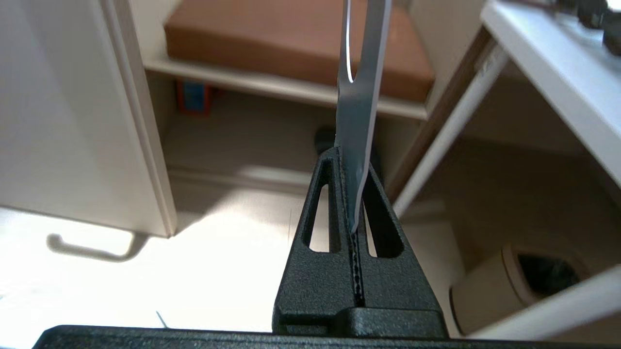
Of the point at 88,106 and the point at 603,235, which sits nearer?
the point at 88,106

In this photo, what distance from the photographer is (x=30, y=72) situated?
0.537 metres

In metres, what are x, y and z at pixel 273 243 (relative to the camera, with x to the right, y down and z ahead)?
(-0.127, 0.212, 1.008)

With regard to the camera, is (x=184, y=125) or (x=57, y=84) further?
(x=184, y=125)

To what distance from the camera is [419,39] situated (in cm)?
97.8

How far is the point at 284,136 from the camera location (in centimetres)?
121.6

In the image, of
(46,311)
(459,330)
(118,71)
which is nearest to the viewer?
(118,71)

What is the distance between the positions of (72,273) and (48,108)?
1.547ft

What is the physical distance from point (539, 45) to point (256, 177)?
83.6cm

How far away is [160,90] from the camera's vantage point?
100.2 centimetres

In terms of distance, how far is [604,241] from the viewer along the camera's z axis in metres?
1.324

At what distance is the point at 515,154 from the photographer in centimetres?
150.9

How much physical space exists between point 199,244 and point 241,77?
506 mm

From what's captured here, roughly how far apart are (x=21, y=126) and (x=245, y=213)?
600 millimetres

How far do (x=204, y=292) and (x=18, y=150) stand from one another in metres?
0.553

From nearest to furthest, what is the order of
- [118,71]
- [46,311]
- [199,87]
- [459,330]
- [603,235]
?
[118,71] → [46,311] → [459,330] → [199,87] → [603,235]

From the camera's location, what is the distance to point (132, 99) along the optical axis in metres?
0.570

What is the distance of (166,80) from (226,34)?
15.43 inches

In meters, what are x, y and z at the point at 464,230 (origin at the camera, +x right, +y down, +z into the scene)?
(0.572, 0.203, 1.191)

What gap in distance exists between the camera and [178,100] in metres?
1.147

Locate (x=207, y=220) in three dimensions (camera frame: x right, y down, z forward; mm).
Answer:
(-339, 140, 1003)

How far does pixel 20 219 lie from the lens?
0.884 m

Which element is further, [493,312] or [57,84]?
[493,312]
